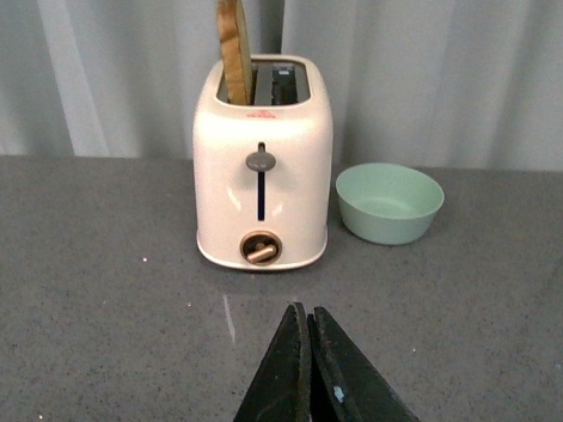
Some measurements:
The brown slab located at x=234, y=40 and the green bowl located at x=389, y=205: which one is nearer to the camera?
the brown slab
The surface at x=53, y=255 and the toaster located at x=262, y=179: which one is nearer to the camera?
the toaster located at x=262, y=179
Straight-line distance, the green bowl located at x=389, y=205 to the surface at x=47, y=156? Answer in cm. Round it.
Approximately 51 centimeters.
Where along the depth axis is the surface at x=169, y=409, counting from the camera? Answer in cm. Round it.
Depth: 35 centimeters.
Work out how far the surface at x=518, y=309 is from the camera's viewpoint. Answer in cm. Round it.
About 46 centimeters from the camera.
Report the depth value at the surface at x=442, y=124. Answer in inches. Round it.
The depth is 26 inches.
